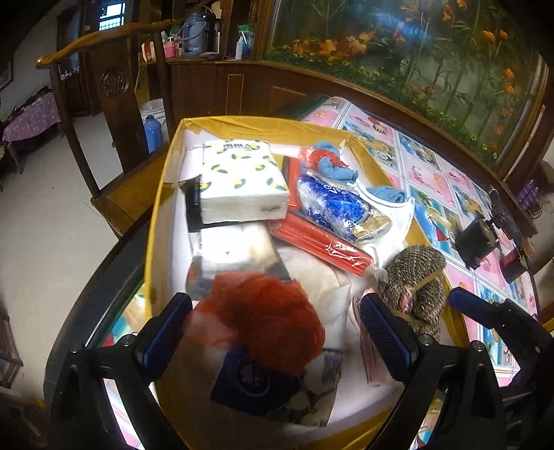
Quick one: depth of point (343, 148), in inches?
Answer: Around 11.2 in.
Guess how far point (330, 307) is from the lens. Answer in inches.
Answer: Around 5.0 in.
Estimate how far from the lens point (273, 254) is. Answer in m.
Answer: Around 0.138 m.
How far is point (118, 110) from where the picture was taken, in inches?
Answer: Around 17.0 in.
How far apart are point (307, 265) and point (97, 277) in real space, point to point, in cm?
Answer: Around 19.2 cm.
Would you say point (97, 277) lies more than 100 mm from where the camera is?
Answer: Yes.
